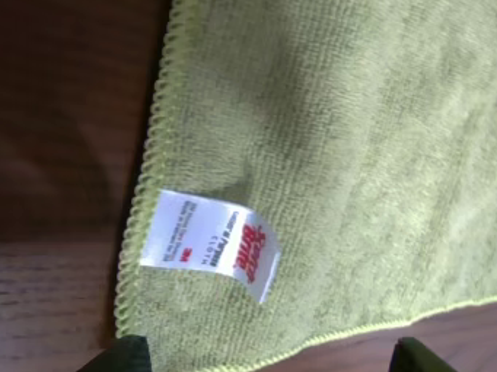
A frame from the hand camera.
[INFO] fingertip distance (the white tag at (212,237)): 4.4 cm
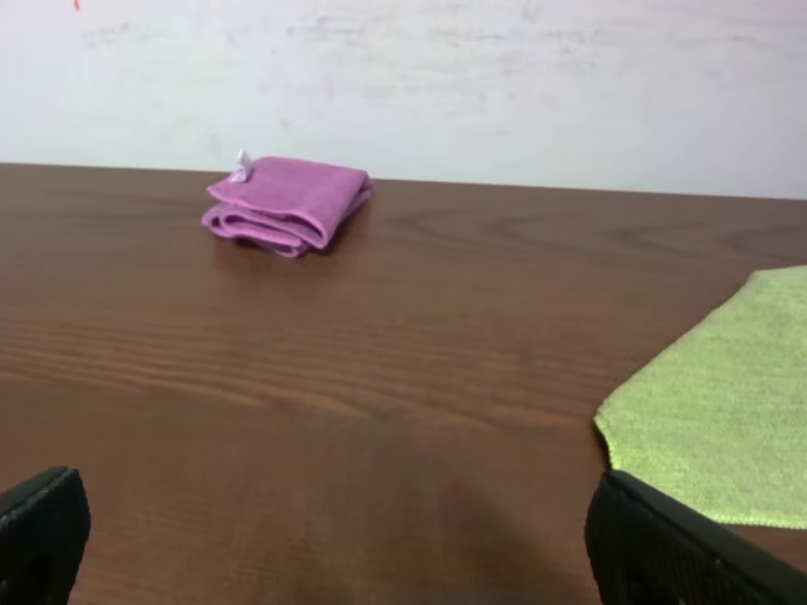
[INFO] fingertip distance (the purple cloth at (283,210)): 37.5 cm
